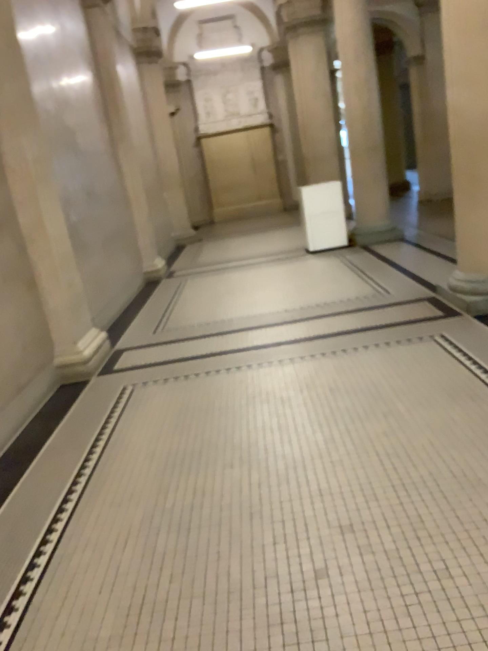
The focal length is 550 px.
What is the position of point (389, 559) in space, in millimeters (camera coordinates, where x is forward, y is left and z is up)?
(1949, -510, -835)

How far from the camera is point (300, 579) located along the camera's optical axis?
192 cm

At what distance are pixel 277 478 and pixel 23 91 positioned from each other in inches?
137

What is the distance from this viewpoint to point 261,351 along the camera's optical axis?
438 cm

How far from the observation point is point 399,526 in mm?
2105

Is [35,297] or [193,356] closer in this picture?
[35,297]

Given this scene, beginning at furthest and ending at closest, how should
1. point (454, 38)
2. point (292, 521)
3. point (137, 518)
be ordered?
point (454, 38), point (137, 518), point (292, 521)

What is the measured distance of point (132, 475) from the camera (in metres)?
2.83

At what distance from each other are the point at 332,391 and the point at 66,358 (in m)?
2.28

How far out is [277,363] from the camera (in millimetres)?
4062

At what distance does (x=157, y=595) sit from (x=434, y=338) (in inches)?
108

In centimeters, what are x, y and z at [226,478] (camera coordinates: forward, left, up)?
(265, 9, -74)

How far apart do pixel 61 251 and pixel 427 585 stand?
3.67 meters

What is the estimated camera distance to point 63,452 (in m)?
3.23

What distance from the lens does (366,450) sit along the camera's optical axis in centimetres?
267

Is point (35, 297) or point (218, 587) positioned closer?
point (218, 587)

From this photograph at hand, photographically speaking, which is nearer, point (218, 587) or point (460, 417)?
point (218, 587)

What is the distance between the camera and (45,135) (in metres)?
4.55

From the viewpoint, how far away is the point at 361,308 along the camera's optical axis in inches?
195

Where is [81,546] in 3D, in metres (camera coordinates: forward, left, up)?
(2.33, 0.69, -0.94)

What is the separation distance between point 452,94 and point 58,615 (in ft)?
13.8

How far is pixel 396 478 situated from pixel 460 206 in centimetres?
276

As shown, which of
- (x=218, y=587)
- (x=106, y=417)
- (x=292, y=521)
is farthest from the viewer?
(x=106, y=417)
